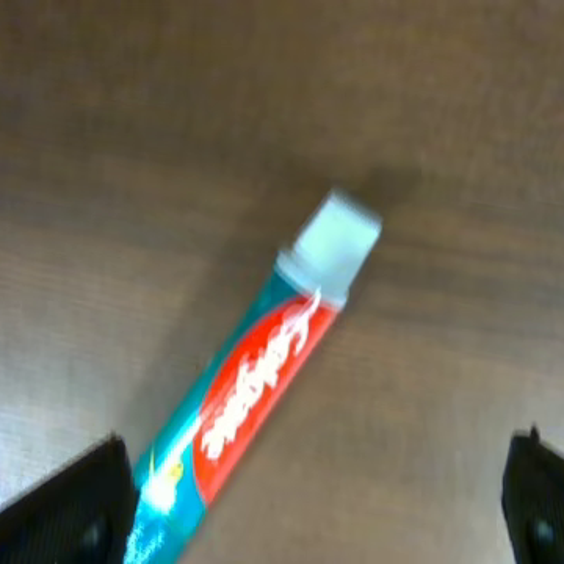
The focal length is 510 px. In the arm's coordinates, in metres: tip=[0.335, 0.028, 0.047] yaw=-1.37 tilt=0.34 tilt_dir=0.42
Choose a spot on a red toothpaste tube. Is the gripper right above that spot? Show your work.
Red toothpaste tube: pixel (187, 462)
Where the gripper would land: (333, 371)
Gap right in the picture: about -0.039 m
Gap up in the picture: about -0.022 m
Picture right, in the arm's axes = (cos(yaw), sin(yaw)) = (cos(-1.37), sin(-1.37)) = (0.199, -0.980)
Picture up, in the arm's axes = (-sin(yaw), cos(yaw)) = (0.980, 0.199)
Move = gap right * picture right + gap up * picture up = -0.039 * (0.199, -0.980) + (-0.022) * (0.980, 0.199) = (-0.029, 0.034) m
Target = tip + move = (0.335, 0.028) + (-0.029, 0.034) = (0.306, 0.062) m
Length of the move = sqrt((-0.029)^2 + 0.034^2) = 0.045 m
Lined up (within 0.02 m)? 0.045 >= 0.02, so no
